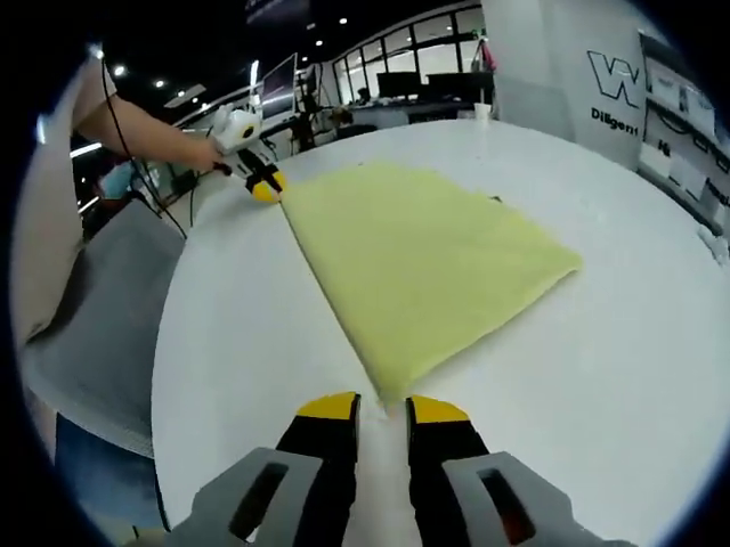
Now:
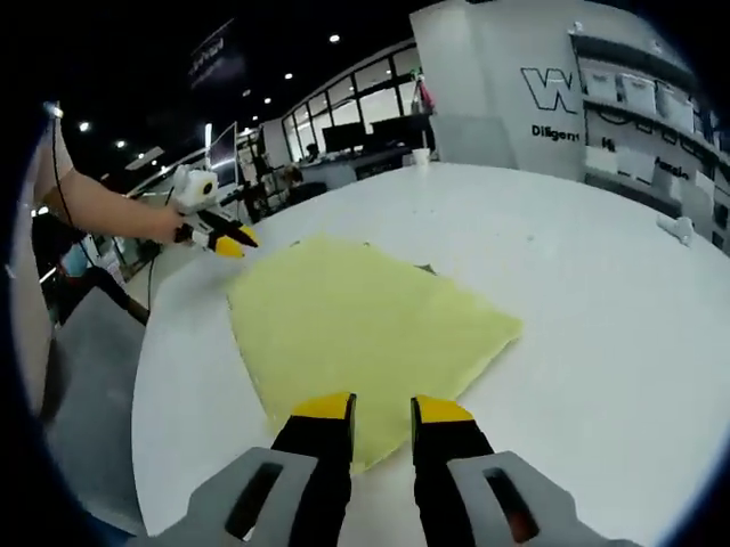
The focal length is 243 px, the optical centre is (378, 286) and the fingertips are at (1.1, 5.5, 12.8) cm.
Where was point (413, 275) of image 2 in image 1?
[480, 203]
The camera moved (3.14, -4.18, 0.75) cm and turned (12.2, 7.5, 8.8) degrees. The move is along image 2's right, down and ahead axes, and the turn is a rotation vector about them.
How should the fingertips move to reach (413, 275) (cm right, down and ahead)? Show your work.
Same point in image 1: (480, 203)
Lens distortion: too large to triangulate
Depth ≈ 27.8 cm
Right of the camera = (x − centre x) × depth / focal length = (413 − 378) × 27.8 / 243 = 4.0 cm
Down from the camera = (y − centre y) × depth / focal length = (275 − 286) × 27.8 / 243 = -1.3 cm
Offset = (right, down, depth) − fingertips = (4.0, -1.3, 27.8) − (1.1, 5.5, 12.8) = (2.9, -6.8, 15.0) cm
Would the fingertips close on that exact spot? no
